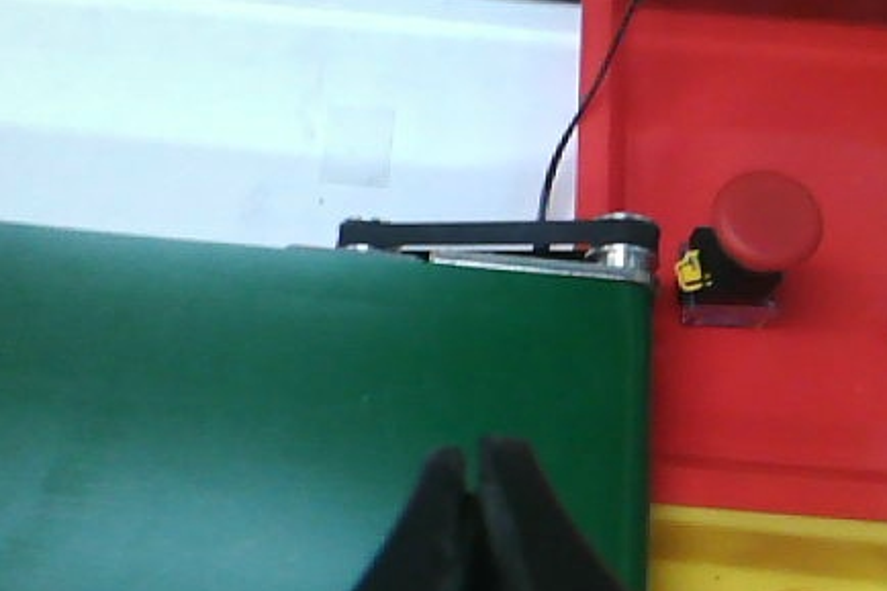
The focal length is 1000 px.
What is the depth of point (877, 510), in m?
0.348
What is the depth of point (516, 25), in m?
0.472
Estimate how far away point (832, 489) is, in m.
0.354
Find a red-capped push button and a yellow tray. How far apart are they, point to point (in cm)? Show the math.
Red-capped push button: pixel (767, 217), depth ≈ 34.5 cm
Yellow tray: pixel (722, 561), depth ≈ 36.6 cm
Gap across the image ≈ 12.4 cm
Depth gap = 36.6 − 34.5 = 2.1 cm
Straight-line distance = √(gap across the image² + depth gap²) = √(12.4² + 2.1²) = 12.6 cm
